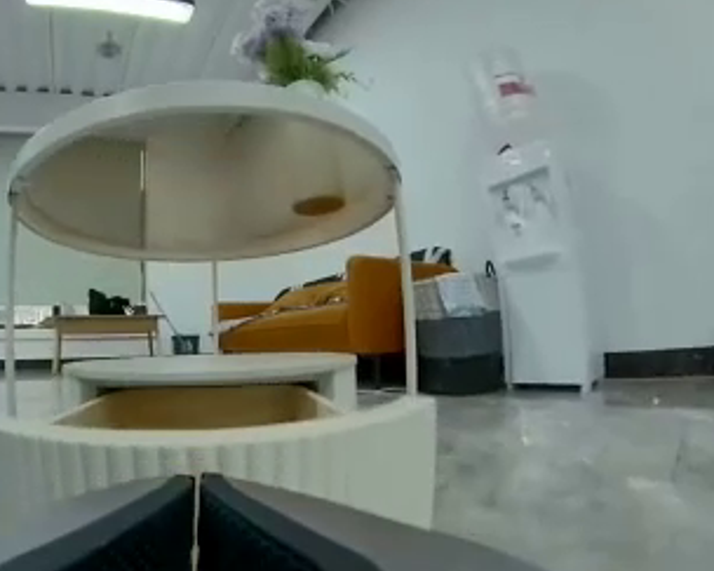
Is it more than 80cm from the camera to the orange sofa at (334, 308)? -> yes
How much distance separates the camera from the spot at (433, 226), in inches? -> 79.1in
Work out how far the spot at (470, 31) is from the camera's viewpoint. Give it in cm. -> 176.9cm
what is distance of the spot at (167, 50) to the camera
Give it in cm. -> 258.1cm
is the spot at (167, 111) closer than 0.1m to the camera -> no
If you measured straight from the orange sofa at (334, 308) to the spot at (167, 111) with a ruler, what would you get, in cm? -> 134.0cm
